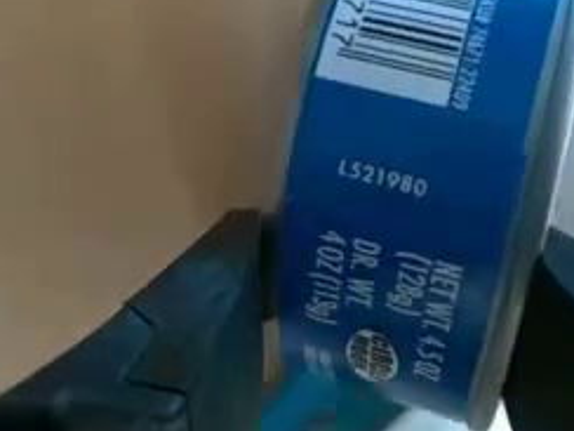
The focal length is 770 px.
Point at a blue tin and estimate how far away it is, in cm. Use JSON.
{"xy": [452, 88], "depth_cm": 8.2}
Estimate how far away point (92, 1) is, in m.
0.132
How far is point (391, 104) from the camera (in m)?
0.084
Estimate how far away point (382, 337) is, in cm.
8.9
